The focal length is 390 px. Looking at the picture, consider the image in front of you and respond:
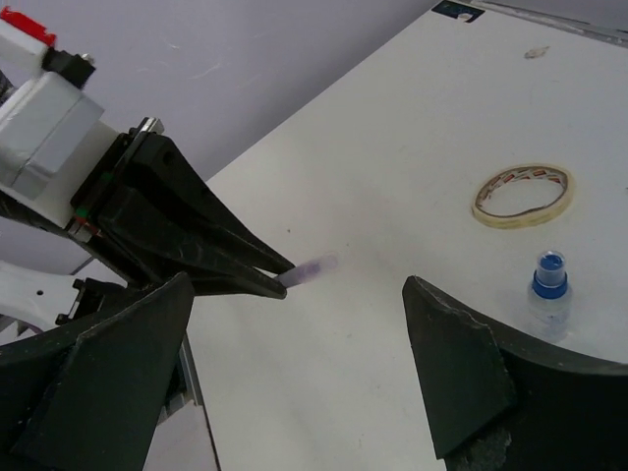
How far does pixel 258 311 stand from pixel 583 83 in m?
0.51

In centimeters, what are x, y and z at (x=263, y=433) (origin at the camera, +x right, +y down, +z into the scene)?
(-5.6, 22.1, 42.5)

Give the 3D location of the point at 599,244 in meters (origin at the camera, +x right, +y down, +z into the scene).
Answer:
(0.283, 0.009, 0.376)

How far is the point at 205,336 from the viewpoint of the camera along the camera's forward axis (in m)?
0.54

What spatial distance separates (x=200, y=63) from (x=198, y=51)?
19 millimetres

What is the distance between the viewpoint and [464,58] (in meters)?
0.61

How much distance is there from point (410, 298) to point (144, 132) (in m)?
0.17

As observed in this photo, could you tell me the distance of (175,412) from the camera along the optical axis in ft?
1.61

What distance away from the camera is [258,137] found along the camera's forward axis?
31.31 inches

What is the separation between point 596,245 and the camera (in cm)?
37.7

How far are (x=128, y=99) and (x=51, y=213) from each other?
551 mm

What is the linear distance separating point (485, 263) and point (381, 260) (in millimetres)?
120

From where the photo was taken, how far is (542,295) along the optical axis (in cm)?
28.9

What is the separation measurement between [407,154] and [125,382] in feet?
1.70

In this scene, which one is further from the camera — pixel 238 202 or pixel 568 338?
pixel 238 202

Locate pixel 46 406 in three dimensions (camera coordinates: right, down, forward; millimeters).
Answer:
(-48, 31, 68)

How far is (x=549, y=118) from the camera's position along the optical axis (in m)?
0.48

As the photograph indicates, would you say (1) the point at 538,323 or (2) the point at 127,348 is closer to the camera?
(2) the point at 127,348

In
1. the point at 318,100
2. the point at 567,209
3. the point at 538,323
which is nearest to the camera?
the point at 538,323

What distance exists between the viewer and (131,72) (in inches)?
24.77

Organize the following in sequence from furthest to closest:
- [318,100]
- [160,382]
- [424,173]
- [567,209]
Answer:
[318,100] → [424,173] → [567,209] → [160,382]

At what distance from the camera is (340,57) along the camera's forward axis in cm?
76.2
